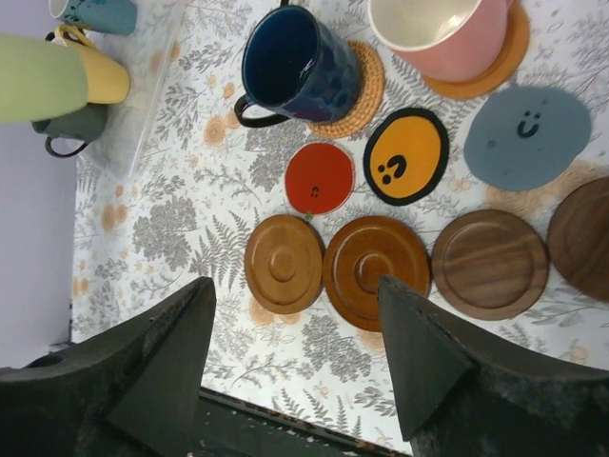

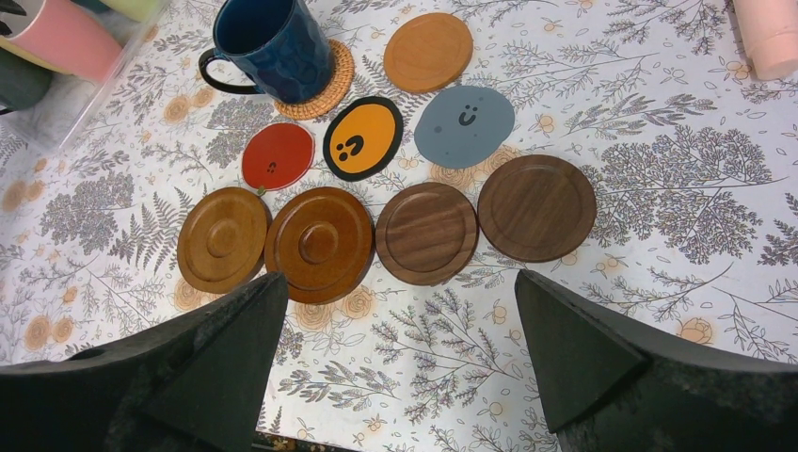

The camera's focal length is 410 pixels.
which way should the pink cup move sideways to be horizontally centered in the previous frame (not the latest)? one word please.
left

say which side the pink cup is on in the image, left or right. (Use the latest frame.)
left

